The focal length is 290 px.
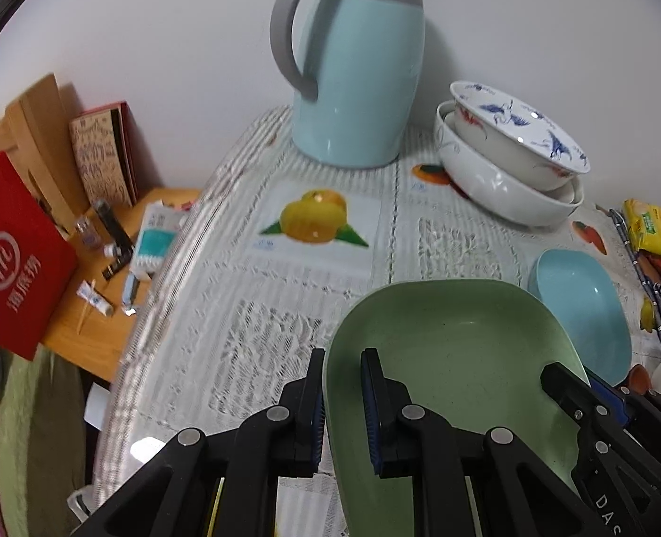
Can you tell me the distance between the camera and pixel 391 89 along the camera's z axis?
227mm

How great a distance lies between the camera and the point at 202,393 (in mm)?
158

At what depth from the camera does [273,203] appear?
0.25 m

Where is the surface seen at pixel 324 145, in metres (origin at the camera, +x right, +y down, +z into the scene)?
(-0.007, -0.125, 0.277)

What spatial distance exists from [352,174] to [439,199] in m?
0.09

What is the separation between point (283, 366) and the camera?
17.3 cm

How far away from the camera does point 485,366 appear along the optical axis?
135 mm

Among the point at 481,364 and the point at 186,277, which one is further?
the point at 186,277

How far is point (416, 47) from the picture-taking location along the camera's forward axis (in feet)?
0.66

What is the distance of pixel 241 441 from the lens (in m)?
0.06

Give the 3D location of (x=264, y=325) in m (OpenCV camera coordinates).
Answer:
(-0.044, 0.038, 0.187)

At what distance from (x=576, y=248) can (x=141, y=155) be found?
742mm

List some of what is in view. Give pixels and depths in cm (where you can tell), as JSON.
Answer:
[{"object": "light blue jug", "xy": [362, 70], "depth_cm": 20.7}, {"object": "blue square plate", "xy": [588, 310], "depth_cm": 20.8}, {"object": "red bag", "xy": [13, 258]}, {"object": "green square plate", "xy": [456, 353], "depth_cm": 13.8}]

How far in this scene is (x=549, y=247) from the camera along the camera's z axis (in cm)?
25.6

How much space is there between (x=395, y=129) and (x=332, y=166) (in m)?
0.08

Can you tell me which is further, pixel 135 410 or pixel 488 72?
pixel 488 72

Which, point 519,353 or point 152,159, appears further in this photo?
point 152,159

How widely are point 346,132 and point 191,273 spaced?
0.19 m
